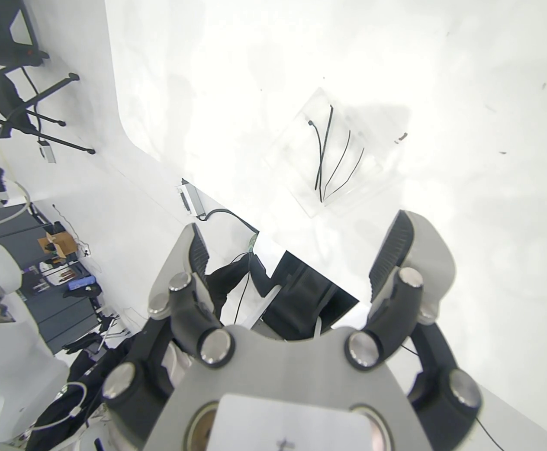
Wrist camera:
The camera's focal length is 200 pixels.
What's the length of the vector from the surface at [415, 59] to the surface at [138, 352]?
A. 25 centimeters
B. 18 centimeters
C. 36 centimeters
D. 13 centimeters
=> A. 25 centimeters
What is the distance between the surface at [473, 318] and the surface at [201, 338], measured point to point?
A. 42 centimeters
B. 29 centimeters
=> B. 29 centimeters
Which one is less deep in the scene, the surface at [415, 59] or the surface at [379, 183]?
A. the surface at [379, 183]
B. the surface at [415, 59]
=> B. the surface at [415, 59]
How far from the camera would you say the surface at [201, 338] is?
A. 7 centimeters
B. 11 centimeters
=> A. 7 centimeters
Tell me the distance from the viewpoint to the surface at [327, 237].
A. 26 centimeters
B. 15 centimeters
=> A. 26 centimeters
